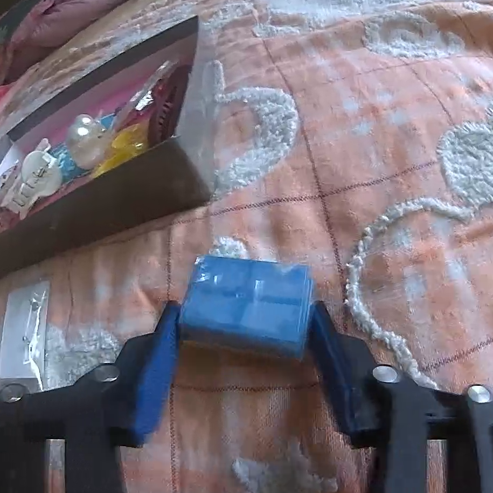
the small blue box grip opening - 1.7 in
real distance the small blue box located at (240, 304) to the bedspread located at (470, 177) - 4.4 in
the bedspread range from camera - 4.7 in
